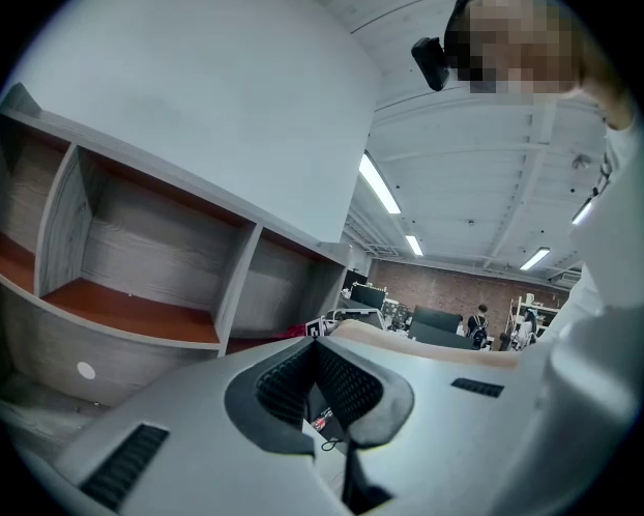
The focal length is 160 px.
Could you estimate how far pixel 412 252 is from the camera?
479.4 centimetres

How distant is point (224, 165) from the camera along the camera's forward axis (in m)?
0.282

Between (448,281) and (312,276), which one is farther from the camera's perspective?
(448,281)

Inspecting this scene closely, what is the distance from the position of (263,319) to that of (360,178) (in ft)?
8.542

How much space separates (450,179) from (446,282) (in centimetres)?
377.8

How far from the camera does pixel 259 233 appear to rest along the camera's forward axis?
9.28 inches

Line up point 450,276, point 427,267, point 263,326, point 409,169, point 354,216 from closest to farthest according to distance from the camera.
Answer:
point 263,326
point 409,169
point 354,216
point 450,276
point 427,267

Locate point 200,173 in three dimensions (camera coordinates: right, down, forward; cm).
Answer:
(-25.1, -17.6, 25.0)

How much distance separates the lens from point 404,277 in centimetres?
512.7

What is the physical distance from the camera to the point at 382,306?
2328mm

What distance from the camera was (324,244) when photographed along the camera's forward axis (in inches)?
19.11

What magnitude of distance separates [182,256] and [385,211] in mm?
3502

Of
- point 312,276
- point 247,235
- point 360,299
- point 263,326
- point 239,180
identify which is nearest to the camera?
point 247,235

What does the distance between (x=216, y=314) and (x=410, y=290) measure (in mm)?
5703

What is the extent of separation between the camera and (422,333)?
5.705 ft

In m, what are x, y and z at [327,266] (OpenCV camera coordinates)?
(0.017, 0.026, 0.451)

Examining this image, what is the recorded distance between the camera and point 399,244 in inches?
183.11

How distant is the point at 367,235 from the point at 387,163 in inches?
112.81

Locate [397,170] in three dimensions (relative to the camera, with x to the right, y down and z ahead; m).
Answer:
(1.076, -1.253, 1.946)

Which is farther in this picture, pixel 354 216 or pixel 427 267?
pixel 427 267

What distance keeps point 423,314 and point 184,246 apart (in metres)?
2.467

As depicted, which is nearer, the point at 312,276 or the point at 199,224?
the point at 199,224

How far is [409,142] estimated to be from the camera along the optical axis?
56.26 inches
